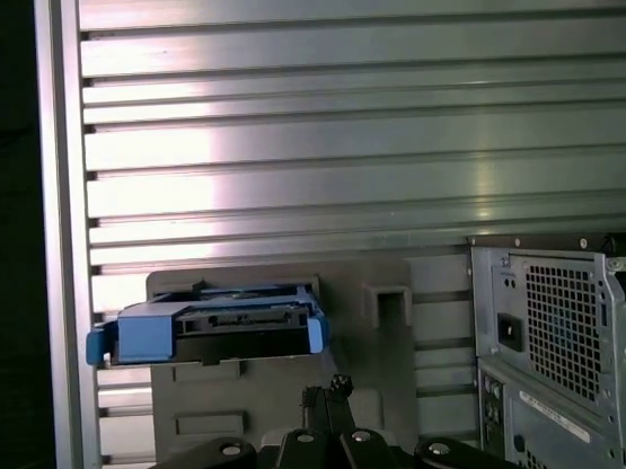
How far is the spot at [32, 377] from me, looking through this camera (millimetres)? 1154
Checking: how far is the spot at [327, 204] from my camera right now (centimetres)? 37.9
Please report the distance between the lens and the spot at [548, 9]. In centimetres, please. 38.9
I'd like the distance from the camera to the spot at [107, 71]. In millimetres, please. 370
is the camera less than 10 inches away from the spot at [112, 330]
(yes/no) yes
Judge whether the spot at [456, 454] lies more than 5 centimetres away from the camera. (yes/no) yes
